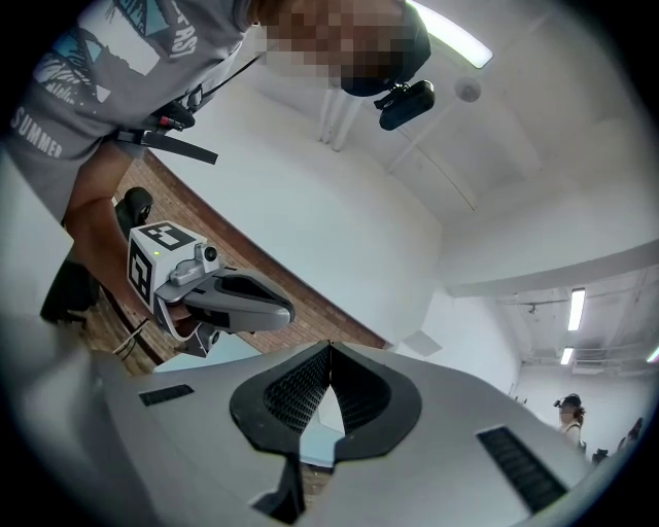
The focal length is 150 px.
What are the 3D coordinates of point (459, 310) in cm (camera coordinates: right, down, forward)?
(159.5, 53.1, 154.6)

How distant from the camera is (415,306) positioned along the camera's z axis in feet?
4.539

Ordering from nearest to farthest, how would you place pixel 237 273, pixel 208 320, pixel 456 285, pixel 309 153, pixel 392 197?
pixel 208 320, pixel 237 273, pixel 456 285, pixel 309 153, pixel 392 197

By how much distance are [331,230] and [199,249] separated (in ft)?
3.959

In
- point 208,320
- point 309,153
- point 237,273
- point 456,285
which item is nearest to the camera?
point 208,320

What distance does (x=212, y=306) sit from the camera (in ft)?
0.415

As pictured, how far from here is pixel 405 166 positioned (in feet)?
4.932

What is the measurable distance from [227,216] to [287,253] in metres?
0.590

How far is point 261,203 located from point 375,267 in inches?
44.56

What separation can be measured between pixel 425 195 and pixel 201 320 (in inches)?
87.18

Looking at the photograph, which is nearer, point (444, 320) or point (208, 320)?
point (208, 320)

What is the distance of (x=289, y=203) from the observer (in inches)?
49.37

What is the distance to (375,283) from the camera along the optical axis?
4.403ft

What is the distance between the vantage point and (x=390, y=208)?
1560 mm

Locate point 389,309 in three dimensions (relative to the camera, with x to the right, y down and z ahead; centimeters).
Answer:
(55.0, 38.6, 134.0)

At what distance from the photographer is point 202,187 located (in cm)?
105.9

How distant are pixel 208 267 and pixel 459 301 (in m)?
2.266

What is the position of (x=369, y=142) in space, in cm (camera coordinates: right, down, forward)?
(46.2, -144.2, 149.7)

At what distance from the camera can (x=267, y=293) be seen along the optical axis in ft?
0.539

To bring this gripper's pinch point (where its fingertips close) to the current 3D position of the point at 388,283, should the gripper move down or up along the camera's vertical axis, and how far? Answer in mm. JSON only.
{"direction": "down", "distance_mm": 101}

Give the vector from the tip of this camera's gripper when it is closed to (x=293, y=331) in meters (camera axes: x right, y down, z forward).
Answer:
(-0.283, 0.482, 1.106)

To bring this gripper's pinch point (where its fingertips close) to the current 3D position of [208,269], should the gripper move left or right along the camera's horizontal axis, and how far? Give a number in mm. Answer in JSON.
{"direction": "left", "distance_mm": 139}

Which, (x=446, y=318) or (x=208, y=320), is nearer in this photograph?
(x=208, y=320)

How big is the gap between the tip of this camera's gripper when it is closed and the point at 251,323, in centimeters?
7.4

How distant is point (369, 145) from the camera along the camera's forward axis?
5.023ft

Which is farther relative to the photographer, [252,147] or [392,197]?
[392,197]

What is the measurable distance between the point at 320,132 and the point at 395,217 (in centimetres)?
124.8
